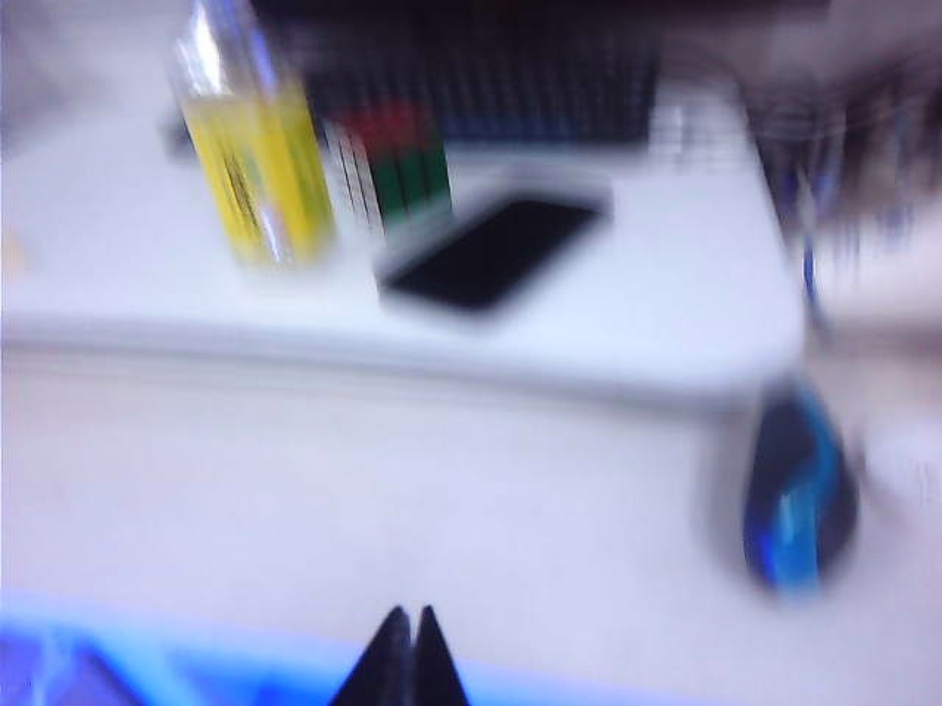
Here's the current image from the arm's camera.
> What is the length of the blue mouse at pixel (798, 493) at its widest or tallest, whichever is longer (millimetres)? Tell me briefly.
It comes to about 81 millimeters.
